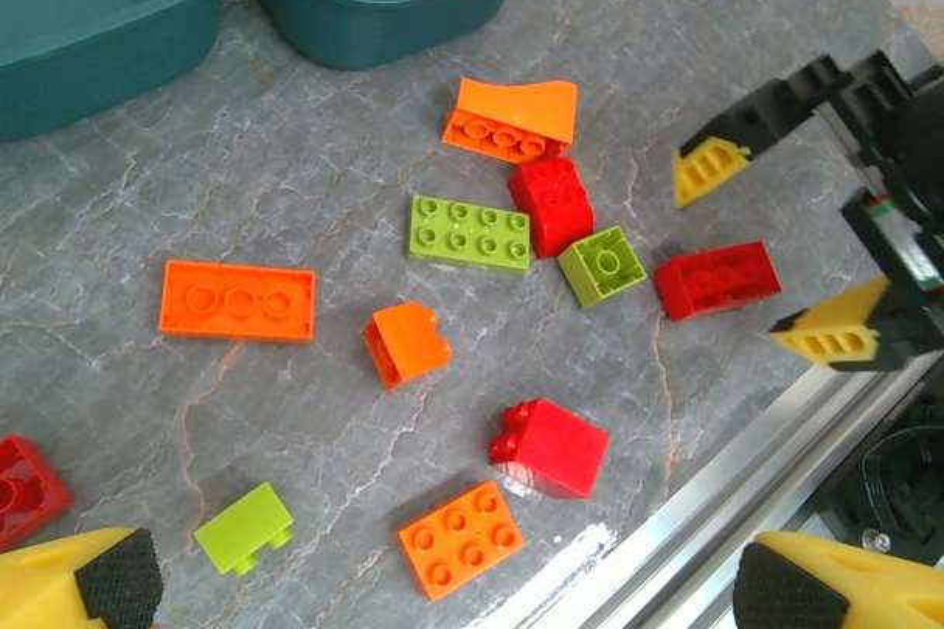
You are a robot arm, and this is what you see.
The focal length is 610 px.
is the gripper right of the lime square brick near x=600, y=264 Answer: no
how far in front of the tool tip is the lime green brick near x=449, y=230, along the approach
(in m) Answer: 0.232 m
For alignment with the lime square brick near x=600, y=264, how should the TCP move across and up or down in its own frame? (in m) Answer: right 0.080 m and down 0.037 m
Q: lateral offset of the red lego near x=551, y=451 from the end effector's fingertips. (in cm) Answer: right 4.6 cm
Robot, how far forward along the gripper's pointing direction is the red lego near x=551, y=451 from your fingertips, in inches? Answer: 5.9 in
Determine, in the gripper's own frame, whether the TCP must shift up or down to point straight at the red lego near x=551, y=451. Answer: down
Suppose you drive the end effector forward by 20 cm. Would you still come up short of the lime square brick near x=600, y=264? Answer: yes
